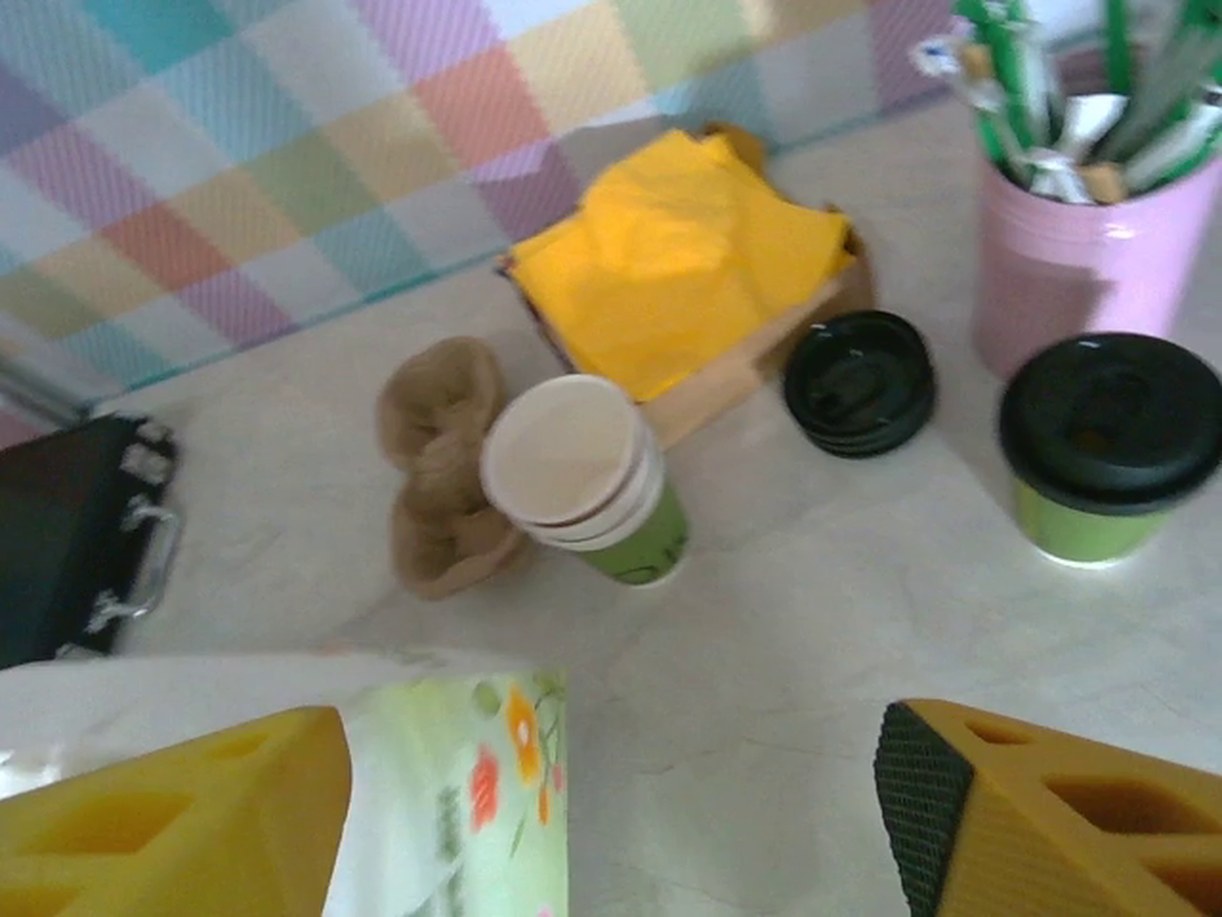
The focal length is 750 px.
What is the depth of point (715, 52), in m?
0.587
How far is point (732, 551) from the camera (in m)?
0.484
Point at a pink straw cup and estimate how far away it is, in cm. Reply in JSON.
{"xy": [1085, 268], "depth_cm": 35.7}
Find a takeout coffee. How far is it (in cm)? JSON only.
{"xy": [1110, 451], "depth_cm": 30.9}
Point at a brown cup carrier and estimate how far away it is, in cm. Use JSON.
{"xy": [443, 467], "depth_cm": 54.1}
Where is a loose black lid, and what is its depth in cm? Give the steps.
Position in the image: (858, 383)
Endpoints: (788, 409), (930, 362)
Size in the image = √((930 − 788)² + (409 − 362)²) = 150 px
Real size ≈ 8.6 cm
Depth = focal length × real size / size in the image = 750 × 8.6 / 150 = 43.0 cm
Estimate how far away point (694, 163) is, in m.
0.593
